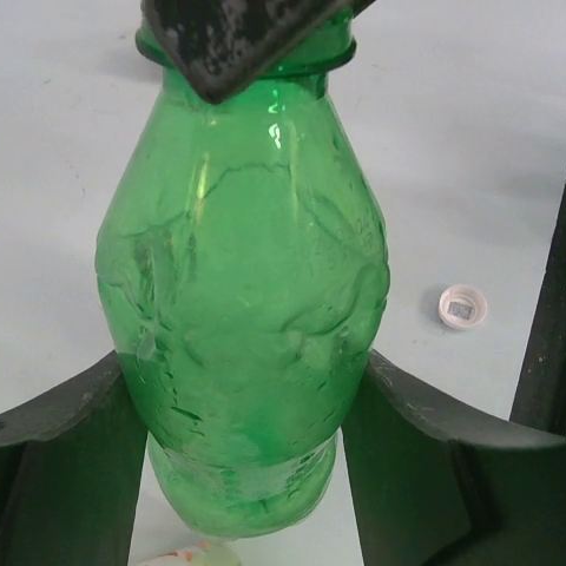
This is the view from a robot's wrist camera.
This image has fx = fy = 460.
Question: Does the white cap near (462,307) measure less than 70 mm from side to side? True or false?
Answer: True

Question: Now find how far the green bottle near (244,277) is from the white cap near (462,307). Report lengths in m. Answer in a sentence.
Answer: Measured in 3D, the distance from the white cap near (462,307) to the green bottle near (244,277) is 0.287 m.

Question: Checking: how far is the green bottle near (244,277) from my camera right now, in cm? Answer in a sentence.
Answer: The camera sees the green bottle near (244,277) at a depth of 7.9 cm.

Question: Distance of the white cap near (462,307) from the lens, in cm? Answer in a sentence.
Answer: Measured from the camera, the white cap near (462,307) is 32.4 cm away.

